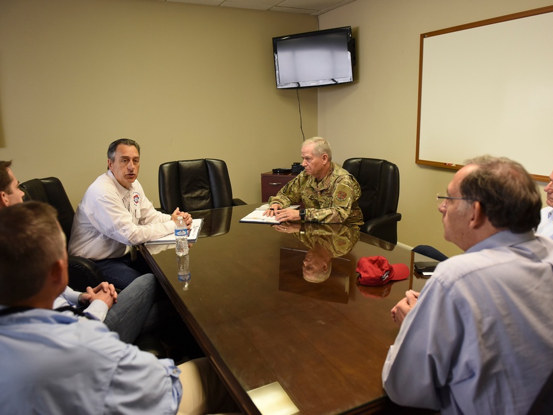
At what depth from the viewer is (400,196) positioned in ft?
13.7

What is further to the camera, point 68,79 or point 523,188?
point 68,79

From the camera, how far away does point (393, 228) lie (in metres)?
3.12

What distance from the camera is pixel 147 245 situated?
7.93 feet

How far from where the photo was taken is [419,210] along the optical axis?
3.98 m

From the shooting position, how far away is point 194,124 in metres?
4.48

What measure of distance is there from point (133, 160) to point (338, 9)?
307 centimetres

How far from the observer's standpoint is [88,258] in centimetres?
248

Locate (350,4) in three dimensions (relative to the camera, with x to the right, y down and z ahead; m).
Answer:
(0.77, -2.11, 4.39)

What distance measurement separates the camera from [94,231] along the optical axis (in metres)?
2.60

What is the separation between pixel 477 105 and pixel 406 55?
90 centimetres

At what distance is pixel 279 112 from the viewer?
193 inches

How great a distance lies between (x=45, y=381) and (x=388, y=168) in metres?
2.72

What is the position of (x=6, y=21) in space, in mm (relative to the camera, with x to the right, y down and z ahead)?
(-2215, -1531, 3569)

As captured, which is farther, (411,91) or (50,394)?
(411,91)

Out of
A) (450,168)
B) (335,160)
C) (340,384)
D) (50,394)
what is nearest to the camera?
(50,394)

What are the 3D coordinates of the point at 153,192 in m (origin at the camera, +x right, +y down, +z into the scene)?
(-1.25, -0.15, 4.36)

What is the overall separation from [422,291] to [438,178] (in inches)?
114

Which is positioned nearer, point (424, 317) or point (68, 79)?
point (424, 317)

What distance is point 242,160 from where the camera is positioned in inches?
189

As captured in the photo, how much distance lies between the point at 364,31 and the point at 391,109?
87 centimetres

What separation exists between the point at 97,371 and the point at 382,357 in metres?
0.75

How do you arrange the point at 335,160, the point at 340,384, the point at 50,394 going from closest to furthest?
the point at 50,394 → the point at 340,384 → the point at 335,160
